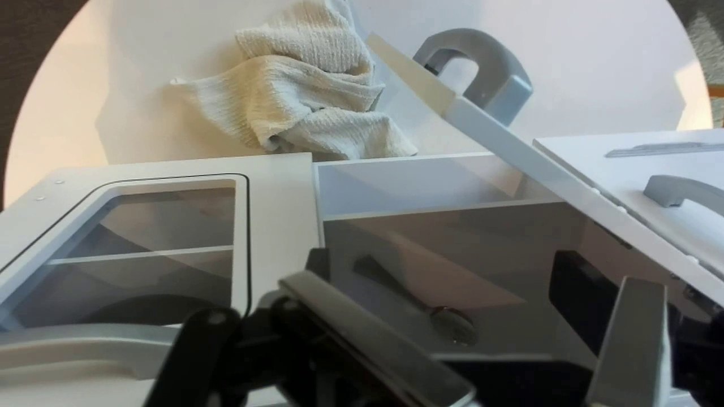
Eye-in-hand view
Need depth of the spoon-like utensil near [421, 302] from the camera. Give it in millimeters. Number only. 387
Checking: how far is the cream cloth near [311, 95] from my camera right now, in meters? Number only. 0.427
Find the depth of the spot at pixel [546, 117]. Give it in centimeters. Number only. 51.6
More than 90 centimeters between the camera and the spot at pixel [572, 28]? no
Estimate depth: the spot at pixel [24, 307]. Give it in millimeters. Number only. 268
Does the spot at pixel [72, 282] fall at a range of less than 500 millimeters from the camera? yes
